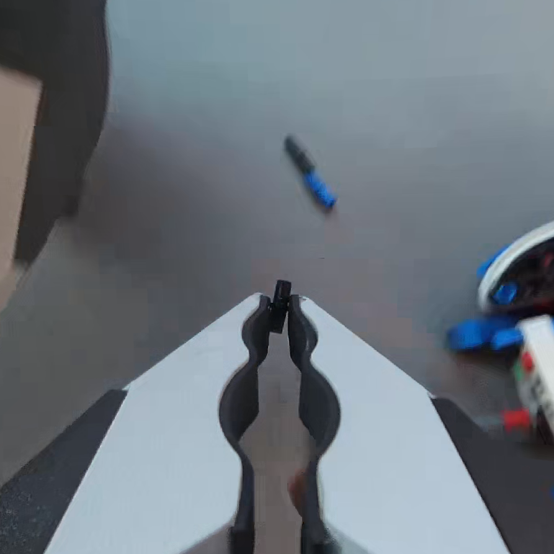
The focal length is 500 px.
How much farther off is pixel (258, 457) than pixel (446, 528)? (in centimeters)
11.3

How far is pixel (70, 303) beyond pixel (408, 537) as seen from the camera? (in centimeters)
13.5

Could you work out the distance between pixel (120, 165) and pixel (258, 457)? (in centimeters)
12.8

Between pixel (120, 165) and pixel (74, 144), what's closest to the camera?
pixel (74, 144)

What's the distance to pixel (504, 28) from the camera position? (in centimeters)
20.8

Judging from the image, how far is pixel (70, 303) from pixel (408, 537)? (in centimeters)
16.9

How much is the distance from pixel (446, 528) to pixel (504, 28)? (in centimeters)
20.2

